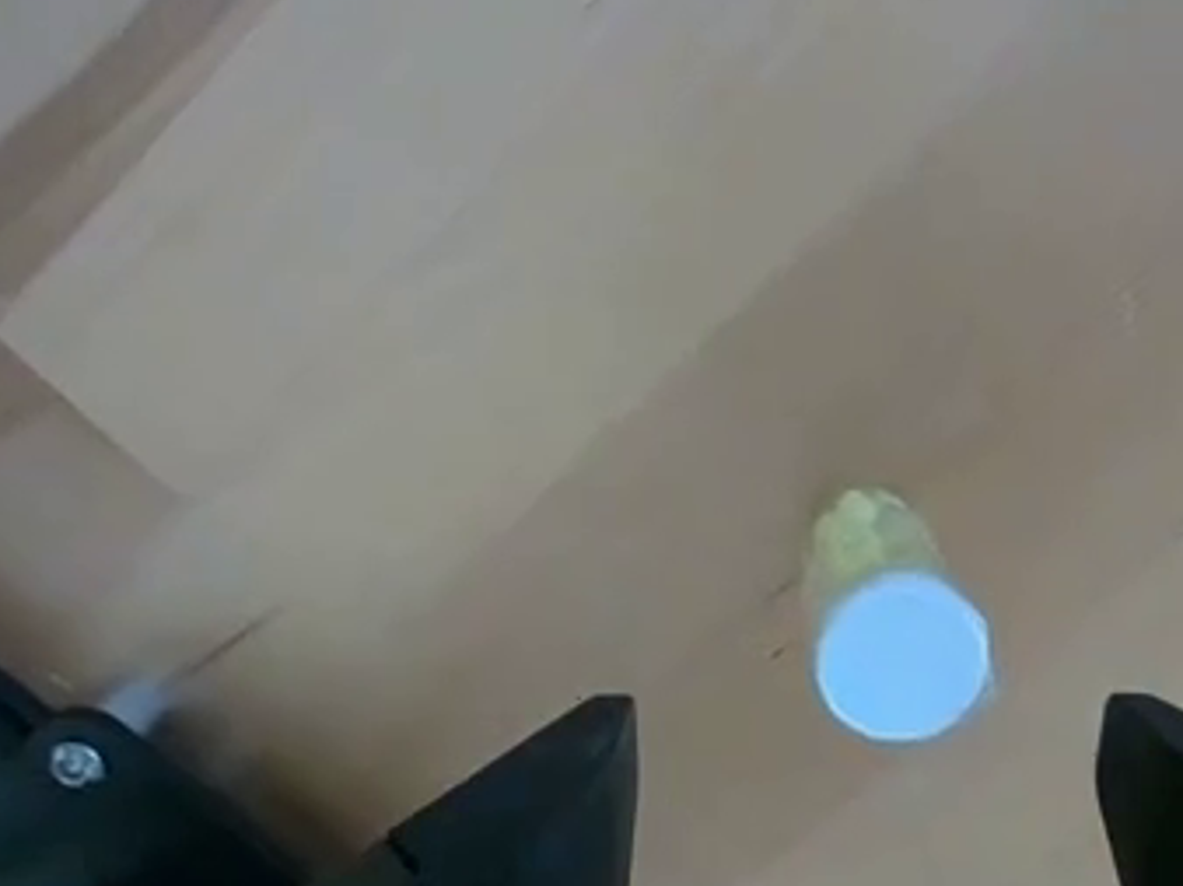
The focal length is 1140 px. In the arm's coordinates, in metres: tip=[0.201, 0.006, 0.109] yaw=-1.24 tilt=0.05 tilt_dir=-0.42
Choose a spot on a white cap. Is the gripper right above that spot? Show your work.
White cap: at (901, 667)
Spot straight below the gripper: (789, 460)
Error right in the image ≈ 0.014 m
Error up in the image ≈ -0.020 m
Image right, in the arm's axes = (cos(yaw), sin(yaw)) = (cos(-1.24), sin(-1.24)) = (0.325, -0.946)
Image up, in the arm's axes = (-sin(yaw), cos(yaw)) = (0.946, 0.325)
Move = error right * image right + error up * image up = 0.014 * (0.325, -0.946) + (-0.020) * (0.946, 0.325) = (-0.014, -0.020) m
New position = tip + move = (0.201, 0.006) + (-0.014, -0.020) = (0.187, -0.014) m
Length of the move = sqrt((-0.014)^2 + (-0.020)^2) = 0.024 m
Lined up (within 0.02 m)? 0.024 >= 0.02, so no
